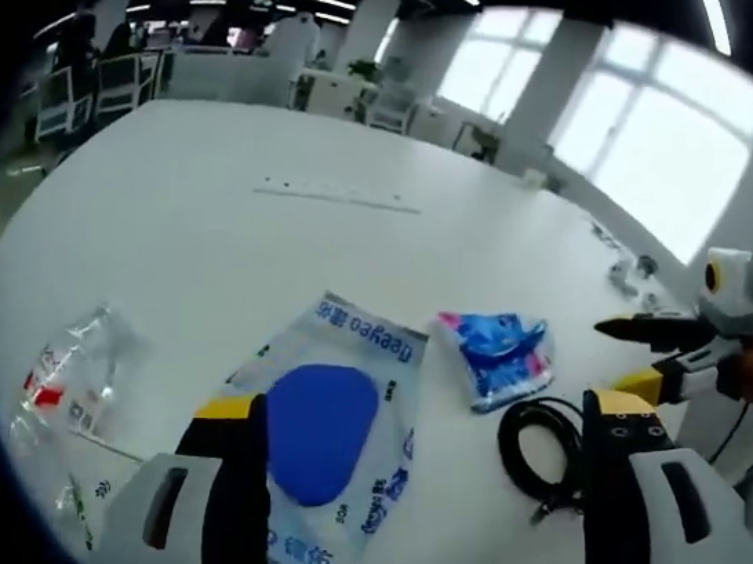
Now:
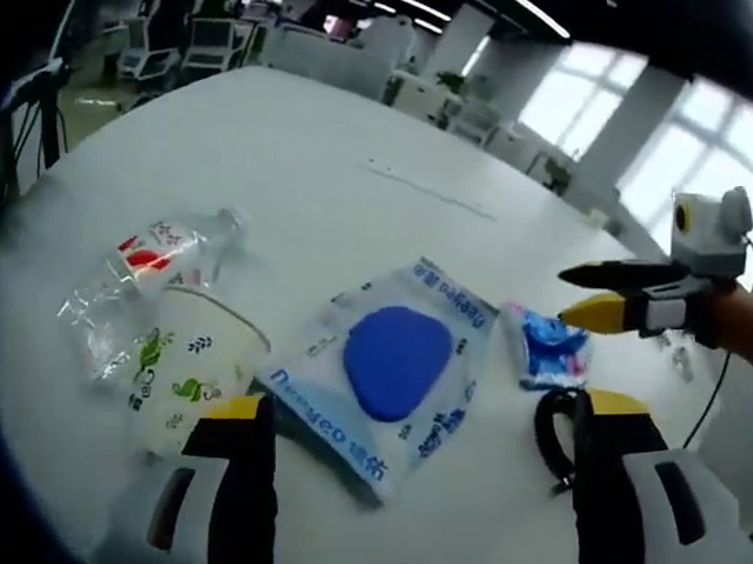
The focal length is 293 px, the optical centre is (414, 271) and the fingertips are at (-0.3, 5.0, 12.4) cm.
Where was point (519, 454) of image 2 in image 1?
[482, 492]
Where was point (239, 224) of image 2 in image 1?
[116, 317]
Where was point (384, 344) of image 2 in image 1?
[297, 416]
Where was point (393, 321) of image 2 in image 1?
[303, 385]
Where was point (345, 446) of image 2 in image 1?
[279, 547]
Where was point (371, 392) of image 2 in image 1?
[295, 478]
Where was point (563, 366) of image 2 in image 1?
[519, 370]
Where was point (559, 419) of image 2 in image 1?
[528, 435]
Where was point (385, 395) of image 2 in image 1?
[311, 477]
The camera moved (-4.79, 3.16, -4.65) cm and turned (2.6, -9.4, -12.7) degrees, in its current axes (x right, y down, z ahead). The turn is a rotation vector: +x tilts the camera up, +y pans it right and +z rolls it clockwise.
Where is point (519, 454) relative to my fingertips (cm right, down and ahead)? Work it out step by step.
Match in image 1: (482, 492)
Lens distortion: too large to triangulate
Depth by eye ≈ 20.4 cm
Right of the camera ≈ 9.0 cm
Down from the camera ≈ 15.7 cm
Offset = (right, down, depth) − fingertips = (9.0, 15.7, 20.4) − (-0.3, 5.0, 12.4) = (9.3, 10.7, 8.0) cm
Would the fingertips close on that exact spot? no
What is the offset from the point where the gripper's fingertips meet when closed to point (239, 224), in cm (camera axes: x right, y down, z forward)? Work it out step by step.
Match in image 1: (116, 317)
Lens distortion: large, but it mostly cancels out here
With the camera's turn undone = (116, 317) rotated by (-2.6, 9.4, 12.7) degrees = (196, 270)
Shift in y = 270 − 224 = 46 px
Pixels from centre = 270 − 271 = -1 px
Depth = (focal length × move down − pixels from centre × move ahead) / shift = (293 × 3.16 − (-1) × (-4.65)) / 46 = (925.88 − 4.65) / 46 = 921.23 / 46 = 20.0 cm
Right of the camera ≈ -13.9 cm
Down from the camera ≈ -3.7 cm
Offset = (right, down, depth) − fingertips = (-13.9, -3.7, 20.0) − (-0.3, 5.0, 12.4) = (-13.6, -8.7, 7.6) cm
Would the fingertips close on that exact spot? no
